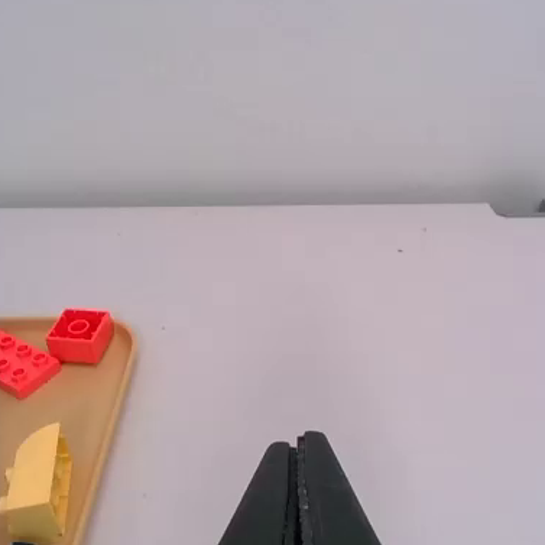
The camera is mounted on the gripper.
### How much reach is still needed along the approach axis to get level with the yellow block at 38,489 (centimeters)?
Around 11.8 cm

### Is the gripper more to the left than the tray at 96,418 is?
No

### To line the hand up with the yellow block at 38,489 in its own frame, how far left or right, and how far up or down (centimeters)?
Left by 11.9 cm, down by 13.6 cm

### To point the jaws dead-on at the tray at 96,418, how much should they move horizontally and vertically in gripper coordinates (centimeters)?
Left by 11.7 cm, down by 15.5 cm

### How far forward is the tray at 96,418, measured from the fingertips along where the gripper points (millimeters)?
Around 188 mm

